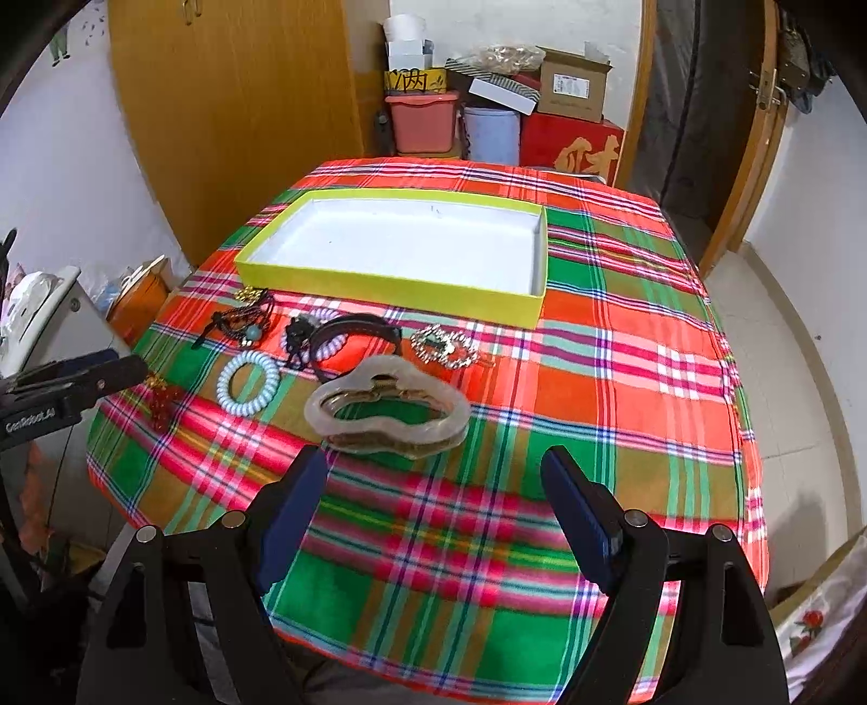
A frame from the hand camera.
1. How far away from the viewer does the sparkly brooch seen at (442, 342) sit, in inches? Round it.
9 in.
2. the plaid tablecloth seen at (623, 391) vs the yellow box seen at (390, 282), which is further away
My answer is the yellow box.
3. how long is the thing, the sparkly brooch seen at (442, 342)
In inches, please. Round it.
I'd guess 2 in.
